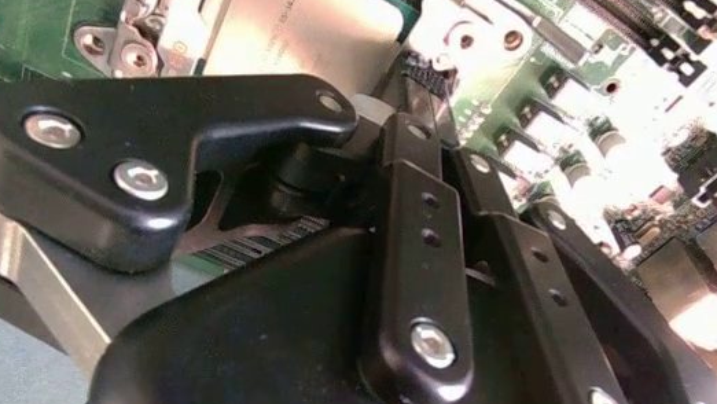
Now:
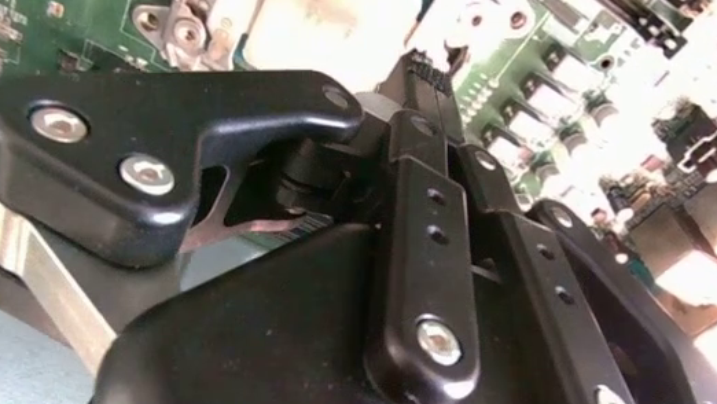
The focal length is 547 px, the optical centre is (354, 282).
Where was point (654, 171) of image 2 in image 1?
[664, 203]
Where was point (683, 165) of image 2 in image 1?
[697, 200]
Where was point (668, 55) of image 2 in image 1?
[684, 82]
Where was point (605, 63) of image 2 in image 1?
[610, 88]
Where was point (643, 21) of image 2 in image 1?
[655, 42]
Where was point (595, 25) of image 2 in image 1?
[600, 45]
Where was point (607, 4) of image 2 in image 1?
[614, 23]
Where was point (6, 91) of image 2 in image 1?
on the gripper
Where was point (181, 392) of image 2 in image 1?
on the gripper
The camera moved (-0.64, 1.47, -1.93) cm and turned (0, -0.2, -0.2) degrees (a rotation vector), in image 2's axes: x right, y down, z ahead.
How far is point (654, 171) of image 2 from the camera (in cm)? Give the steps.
Same point in image 1: (664, 203)
Lens distortion: small
Without the rotation = (664, 203) rotated by (0, 0.2, 0.2) degrees = (667, 204)
Disparity in y = 204 − 171 = 33 px
Pixels from centre = 204 − 282 = -78 px
Depth = (focal length × move down − pixels from centre × move ahead) ÷ disparity = (547 × 1.47 − (-78) × (-1.93)) ÷ 33 = (804.09 − 150.54) ÷ 33 = 653.55 ÷ 33 = 19.8 cm
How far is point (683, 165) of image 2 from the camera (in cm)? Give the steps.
Same point in image 1: (697, 200)
Lens distortion: small
Without the rotation = (697, 200) rotated by (0, 0.2, 0.2) degrees = (700, 201)
Disparity in y = 201 − 165 = 36 px
Pixels from centre = 201 − 282 = -81 px
Depth = (focal length × move down − pixels from centre × move ahead) ÷ disparity = (547 × 1.47 − (-81) × (-1.93)) ÷ 36 = (804.09 − 156.33) ÷ 36 = 647.76 ÷ 36 = 18.0 cm
